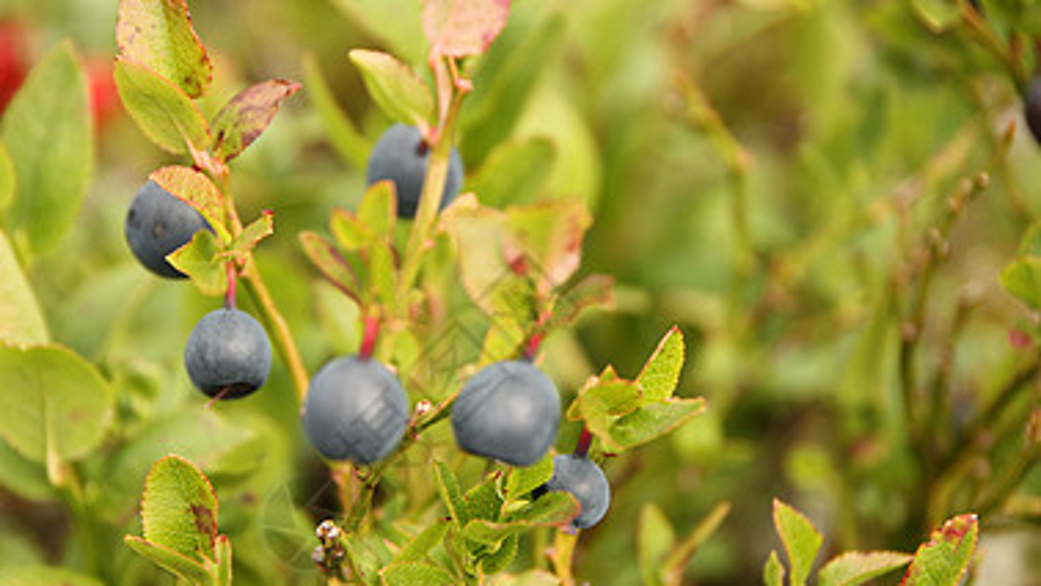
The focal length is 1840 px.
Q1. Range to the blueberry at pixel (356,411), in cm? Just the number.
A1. 13.0

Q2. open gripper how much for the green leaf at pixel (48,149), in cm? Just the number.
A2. 0.8

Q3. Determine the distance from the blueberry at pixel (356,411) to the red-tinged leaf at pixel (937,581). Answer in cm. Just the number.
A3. 4.7

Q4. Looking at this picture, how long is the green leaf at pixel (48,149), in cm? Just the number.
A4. 2.0

